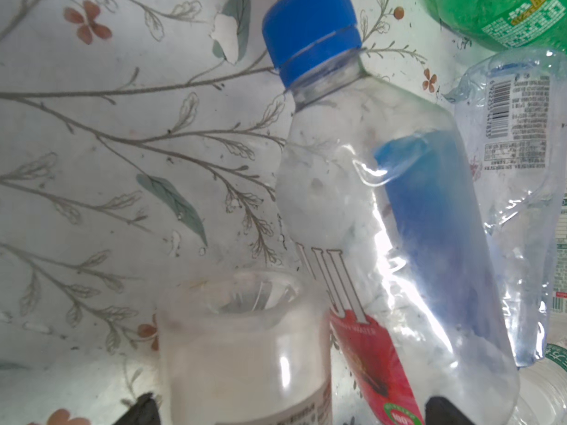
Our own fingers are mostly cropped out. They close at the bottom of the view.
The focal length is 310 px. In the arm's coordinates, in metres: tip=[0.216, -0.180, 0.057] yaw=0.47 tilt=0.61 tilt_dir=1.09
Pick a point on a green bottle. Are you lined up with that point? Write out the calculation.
Green bottle: at (566, 6)
Going straight down, the gripper lands at: (300, 413)
Offset right in the image ~ 0.142 m
Offset up in the image ~ 0.143 m
Image right, in the arm's axes = (cos(yaw), sin(yaw)) = (cos(0.47), sin(0.47)) = (0.892, 0.453)
Image up, in the arm's axes = (-sin(yaw), cos(yaw)) = (-0.453, 0.892)
Move = offset right * image right + offset up * image up = 0.142 * (0.892, 0.453) + 0.143 * (-0.453, 0.892) = (0.062, 0.192) m
New position = tip + move = (0.216, -0.180) + (0.062, 0.192) = (0.278, 0.012) m
Distance to move = sqrt(0.062**2 + 0.192**2) = 0.202 m
Lined up (within 0.02 m)? 0.202 >= 0.02, so no
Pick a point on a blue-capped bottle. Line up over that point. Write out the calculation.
Blue-capped bottle: at (375, 199)
Going straight down, the gripper lands at: (300, 413)
Offset right in the image ~ 0.025 m
Offset up in the image ~ 0.061 m
Image right, in the arm's axes = (cos(yaw), sin(yaw)) = (cos(0.47), sin(0.47)) = (0.892, 0.453)
Image up, in the arm's axes = (-sin(yaw), cos(yaw)) = (-0.453, 0.892)
Move = offset right * image right + offset up * image up = 0.025 * (0.892, 0.453) + 0.061 * (-0.453, 0.892) = (-0.005, 0.066) m
New position = tip + move = (0.216, -0.180) + (-0.005, 0.066) = (0.211, -0.114) m
Distance to move = sqrt((-0.005)**2 + 0.066**2) = 0.066 m
Lined up before moving (within 0.02 m)? 0.066 >= 0.02, so no
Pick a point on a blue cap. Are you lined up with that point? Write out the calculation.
Blue cap: at (310, 31)
Going straight down, the gripper lands at: (300, 413)
Offset right in the image ~ 0.011 m
Offset up in the image ~ 0.110 m
Image right, in the arm's axes = (cos(yaw), sin(yaw)) = (cos(0.47), sin(0.47)) = (0.892, 0.453)
Image up, in the arm's axes = (-sin(yaw), cos(yaw)) = (-0.453, 0.892)
Move = offset right * image right + offset up * image up = 0.011 * (0.892, 0.453) + 0.110 * (-0.453, 0.892) = (-0.040, 0.103) m
New position = tip + move = (0.216, -0.180) + (-0.040, 0.103) = (0.176, -0.077) m
Distance to move = sqrt((-0.040)**2 + 0.103**2) = 0.110 m
Lined up (within 0.02 m)? 0.110 >= 0.02, so no
